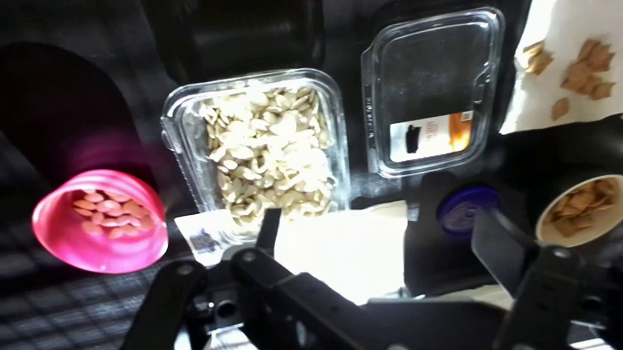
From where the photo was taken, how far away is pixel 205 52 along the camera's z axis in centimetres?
30.8

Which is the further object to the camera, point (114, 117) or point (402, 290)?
point (402, 290)

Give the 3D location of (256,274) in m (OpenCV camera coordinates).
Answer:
(-0.017, 0.029, 0.106)

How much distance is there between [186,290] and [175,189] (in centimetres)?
32.0

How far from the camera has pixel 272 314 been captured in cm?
9.6

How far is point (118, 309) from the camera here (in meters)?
0.511

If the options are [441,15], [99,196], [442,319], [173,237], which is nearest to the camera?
[442,319]

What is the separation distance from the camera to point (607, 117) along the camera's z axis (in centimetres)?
40.4

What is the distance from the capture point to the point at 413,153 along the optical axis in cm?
39.8

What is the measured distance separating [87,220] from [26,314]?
21.4 centimetres

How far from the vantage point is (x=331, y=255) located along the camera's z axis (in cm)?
48.5

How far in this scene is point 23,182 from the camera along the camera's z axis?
1.197ft

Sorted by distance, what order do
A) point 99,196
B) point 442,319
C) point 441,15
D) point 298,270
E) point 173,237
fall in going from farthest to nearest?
point 298,270 > point 173,237 > point 99,196 > point 441,15 > point 442,319

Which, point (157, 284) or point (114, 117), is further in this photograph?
point (114, 117)

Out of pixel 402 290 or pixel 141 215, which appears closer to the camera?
pixel 141 215

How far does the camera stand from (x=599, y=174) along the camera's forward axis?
40.3cm

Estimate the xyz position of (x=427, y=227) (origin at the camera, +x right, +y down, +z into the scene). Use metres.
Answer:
(0.152, 0.067, 0.479)

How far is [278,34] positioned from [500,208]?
1.175 ft

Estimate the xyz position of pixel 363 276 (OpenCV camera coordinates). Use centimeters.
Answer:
(7.2, 14.4, 51.8)

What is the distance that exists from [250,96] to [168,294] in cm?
22.9

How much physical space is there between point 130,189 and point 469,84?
356 mm

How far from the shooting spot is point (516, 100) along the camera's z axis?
37.6 cm

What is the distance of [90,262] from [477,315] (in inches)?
16.94
